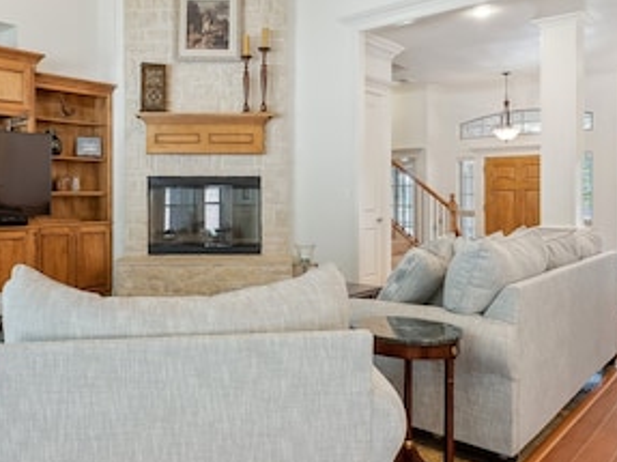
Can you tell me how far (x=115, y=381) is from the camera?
1.48 m

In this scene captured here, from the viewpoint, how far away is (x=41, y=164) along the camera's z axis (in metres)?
5.50

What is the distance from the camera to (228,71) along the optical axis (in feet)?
21.3

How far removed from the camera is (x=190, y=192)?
657cm

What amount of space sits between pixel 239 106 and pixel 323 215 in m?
1.52

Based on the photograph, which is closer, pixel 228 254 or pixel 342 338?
pixel 342 338

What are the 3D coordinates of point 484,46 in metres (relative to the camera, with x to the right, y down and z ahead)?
(1.87, -2.05, 6.77)

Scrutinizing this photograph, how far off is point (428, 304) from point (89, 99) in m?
4.97

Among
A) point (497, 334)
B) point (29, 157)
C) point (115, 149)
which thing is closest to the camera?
point (497, 334)

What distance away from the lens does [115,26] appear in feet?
21.0

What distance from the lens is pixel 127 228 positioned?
6.39m

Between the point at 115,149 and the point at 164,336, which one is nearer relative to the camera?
the point at 164,336

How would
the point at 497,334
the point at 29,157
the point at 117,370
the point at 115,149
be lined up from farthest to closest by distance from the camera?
the point at 115,149
the point at 29,157
the point at 497,334
the point at 117,370

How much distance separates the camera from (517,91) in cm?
920

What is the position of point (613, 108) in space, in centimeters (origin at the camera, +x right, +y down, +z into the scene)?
(393, -166, 851)

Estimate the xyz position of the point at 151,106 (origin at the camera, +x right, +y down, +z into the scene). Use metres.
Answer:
(-1.76, -1.39, 6.34)

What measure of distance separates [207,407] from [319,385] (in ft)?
0.98

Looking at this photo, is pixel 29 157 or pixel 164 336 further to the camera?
pixel 29 157

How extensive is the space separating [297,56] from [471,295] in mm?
4356

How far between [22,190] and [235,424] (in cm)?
463

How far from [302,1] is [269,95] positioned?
1082 mm

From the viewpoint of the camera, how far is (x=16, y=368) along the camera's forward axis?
1.41 m

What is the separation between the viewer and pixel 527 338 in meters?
2.82
